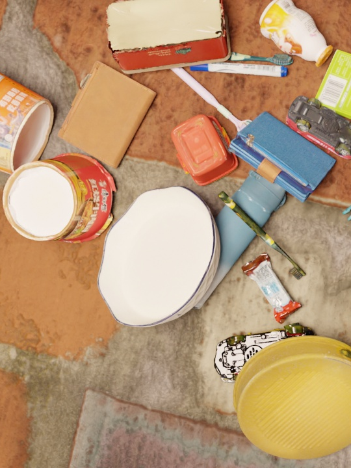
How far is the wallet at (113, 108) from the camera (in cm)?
89.9
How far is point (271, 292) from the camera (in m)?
0.862
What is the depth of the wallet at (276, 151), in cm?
84.8
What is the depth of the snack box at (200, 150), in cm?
86.0
